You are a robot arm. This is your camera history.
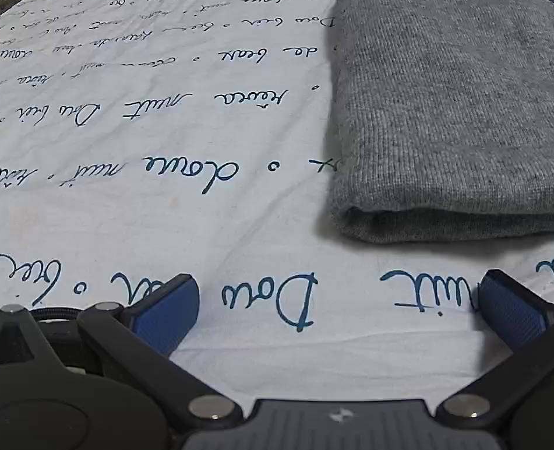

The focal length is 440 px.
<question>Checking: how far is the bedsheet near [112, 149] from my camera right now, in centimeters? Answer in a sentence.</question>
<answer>Seen from the camera, the bedsheet near [112, 149] lies at a depth of 22.2cm.</answer>
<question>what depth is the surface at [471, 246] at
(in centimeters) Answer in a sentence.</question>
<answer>The surface at [471, 246] lies at roughly 15.1cm from the camera.</answer>
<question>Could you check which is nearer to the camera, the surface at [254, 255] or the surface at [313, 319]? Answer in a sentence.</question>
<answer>Of the surface at [254, 255] and the surface at [313, 319], the lower depth value goes to the surface at [313, 319].</answer>
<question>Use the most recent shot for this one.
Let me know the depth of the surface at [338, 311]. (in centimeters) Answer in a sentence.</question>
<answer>The distance between the lens and the surface at [338, 311] is 14.0cm.</answer>
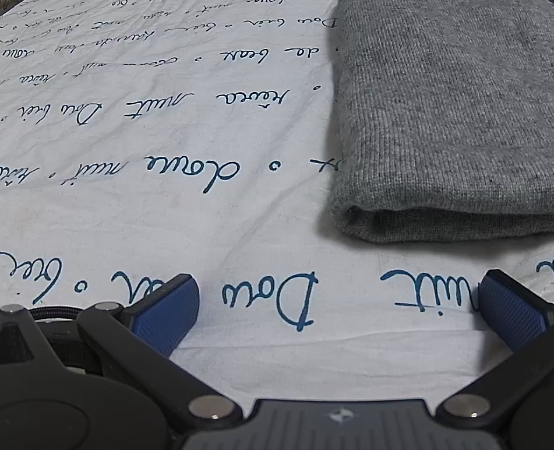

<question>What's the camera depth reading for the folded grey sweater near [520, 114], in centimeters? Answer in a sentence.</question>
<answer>From the viewpoint of this photo, the folded grey sweater near [520, 114] is 16.4cm away.</answer>
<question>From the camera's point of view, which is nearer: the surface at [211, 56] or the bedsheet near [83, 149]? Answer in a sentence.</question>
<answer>Of the two, the surface at [211, 56] and the bedsheet near [83, 149], the one nearest the camera is the bedsheet near [83, 149].</answer>
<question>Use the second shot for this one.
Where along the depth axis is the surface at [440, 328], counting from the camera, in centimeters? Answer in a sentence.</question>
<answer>The surface at [440, 328] lies at roughly 13.0cm from the camera.</answer>
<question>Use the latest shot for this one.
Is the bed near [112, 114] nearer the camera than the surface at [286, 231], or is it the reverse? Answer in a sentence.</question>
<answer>Of the surface at [286, 231] and the bed near [112, 114], the one nearer the lens is the surface at [286, 231].</answer>
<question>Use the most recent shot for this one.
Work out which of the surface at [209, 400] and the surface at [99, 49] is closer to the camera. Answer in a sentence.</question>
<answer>Between the surface at [209, 400] and the surface at [99, 49], the one more in the foreground is the surface at [209, 400].</answer>
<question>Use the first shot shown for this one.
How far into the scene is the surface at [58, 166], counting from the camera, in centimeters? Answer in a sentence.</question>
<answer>From the lens, the surface at [58, 166] is about 21.8cm away.</answer>
